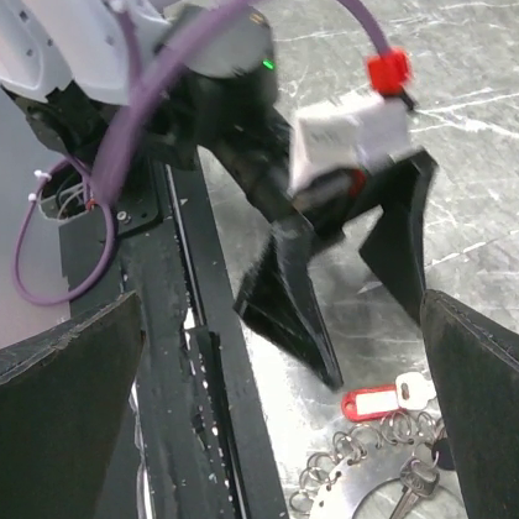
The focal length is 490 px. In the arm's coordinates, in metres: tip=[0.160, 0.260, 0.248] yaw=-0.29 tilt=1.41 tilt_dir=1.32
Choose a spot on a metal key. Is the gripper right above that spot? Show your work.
Metal key: at (418, 477)
Where the gripper would land: (376, 429)
Error right in the picture ≈ 0.026 m
Error up in the picture ≈ -0.032 m
Picture right, in the arm's axes = (cos(yaw), sin(yaw)) = (cos(-0.29), sin(-0.29)) = (0.958, -0.286)
Picture up, in the arm's axes = (-sin(yaw), cos(yaw)) = (0.286, 0.958)
Move = error right * picture right + error up * picture up = 0.026 * (0.958, -0.286) + (-0.032) * (0.286, 0.958) = (0.016, -0.038) m
Target = tip + move = (0.160, 0.260) + (0.016, -0.038) = (0.176, 0.222) m
Distance to move = sqrt(0.016^2 + (-0.038)^2) = 0.041 m
Lined up (within 0.02 m)? 0.041 >= 0.02, so no
